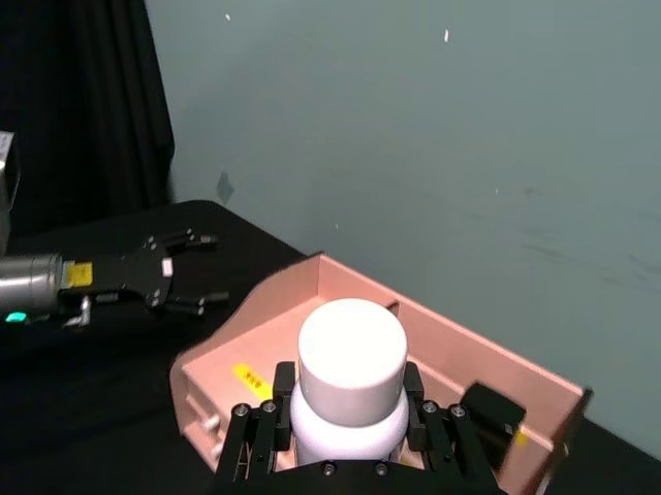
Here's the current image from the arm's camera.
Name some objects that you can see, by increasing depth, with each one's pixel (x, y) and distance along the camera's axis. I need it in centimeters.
black plastic object: [497, 419]; 25.2 cm
pink storage box: [235, 365]; 36.7 cm
black curtain: [82, 95]; 89.6 cm

